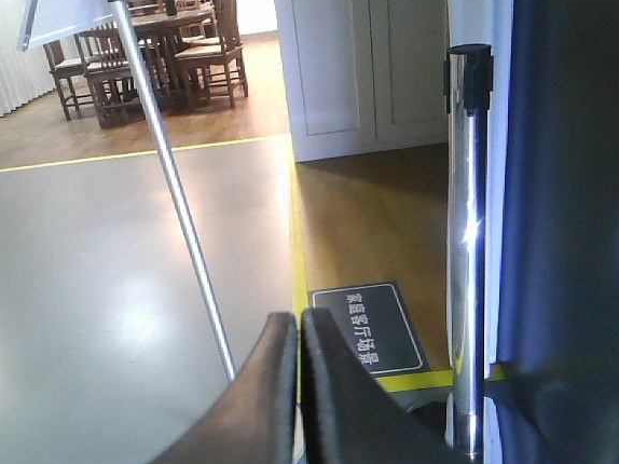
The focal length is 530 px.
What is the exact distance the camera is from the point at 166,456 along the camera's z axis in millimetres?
68

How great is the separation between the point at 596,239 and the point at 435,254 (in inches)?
44.56

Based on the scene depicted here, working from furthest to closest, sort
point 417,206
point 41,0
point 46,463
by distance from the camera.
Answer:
point 417,206 → point 46,463 → point 41,0

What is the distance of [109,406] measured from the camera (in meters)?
1.471

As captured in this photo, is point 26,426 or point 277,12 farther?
point 277,12

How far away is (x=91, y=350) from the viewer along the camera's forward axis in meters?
1.702

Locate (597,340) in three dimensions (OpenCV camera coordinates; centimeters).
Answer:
(45.8, 17.2, 87.4)

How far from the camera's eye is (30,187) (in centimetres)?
326.1

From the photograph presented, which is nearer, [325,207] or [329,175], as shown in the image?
[325,207]

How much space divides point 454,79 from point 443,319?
0.953m

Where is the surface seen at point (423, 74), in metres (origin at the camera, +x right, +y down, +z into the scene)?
(0.616, -0.852, 2.888)

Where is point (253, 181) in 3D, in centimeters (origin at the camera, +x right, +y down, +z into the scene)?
(-29.9, -27.0, 285.2)

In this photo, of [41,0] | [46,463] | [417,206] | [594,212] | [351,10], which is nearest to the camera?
[41,0]

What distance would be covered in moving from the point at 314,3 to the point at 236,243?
1.309m

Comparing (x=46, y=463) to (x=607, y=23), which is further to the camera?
(x=46, y=463)

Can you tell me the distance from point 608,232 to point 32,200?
9.960ft

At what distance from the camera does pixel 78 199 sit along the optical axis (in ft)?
9.750

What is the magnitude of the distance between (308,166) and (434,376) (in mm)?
1727

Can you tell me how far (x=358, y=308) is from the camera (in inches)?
68.08

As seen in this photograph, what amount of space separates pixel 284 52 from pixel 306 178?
0.666 m

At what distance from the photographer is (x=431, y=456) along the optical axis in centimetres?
6.6

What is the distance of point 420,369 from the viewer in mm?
1451

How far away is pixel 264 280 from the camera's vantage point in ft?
6.387
